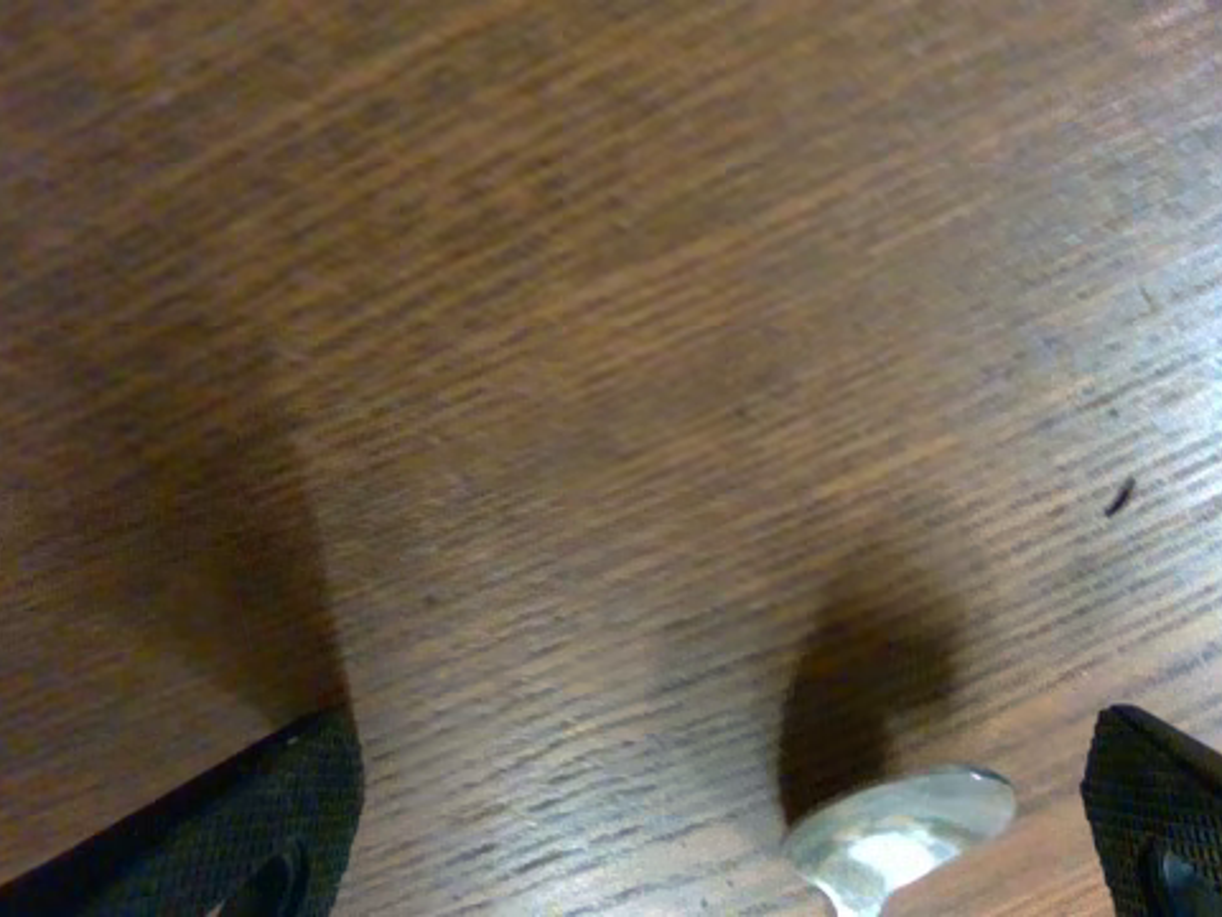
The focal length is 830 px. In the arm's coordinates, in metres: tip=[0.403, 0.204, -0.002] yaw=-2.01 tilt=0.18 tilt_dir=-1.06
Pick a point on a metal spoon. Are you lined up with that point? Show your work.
Metal spoon: at (905, 826)
Spot straight below the gripper: (714, 716)
Error right in the image ≈ 0.024 m
Error up in the image ≈ -0.015 m
Image right, in the arm's axes = (cos(yaw), sin(yaw)) = (cos(-2.01), sin(-2.01)) = (-0.425, -0.905)
Image up, in the arm's axes = (-sin(yaw), cos(yaw)) = (0.905, -0.425)
Move = error right × image right + error up × image up = 0.024 × (-0.425, -0.905) + (-0.015) × (0.905, -0.425) = (-0.024, -0.015) m
Target = tip + move = (0.403, 0.204) + (-0.024, -0.015) = (0.379, 0.189) m
Distance to move = √((-0.024)² + (-0.015)²) = 0.028 m
Lined up (within 0.02 m)? 0.028 ≥ 0.02, so no
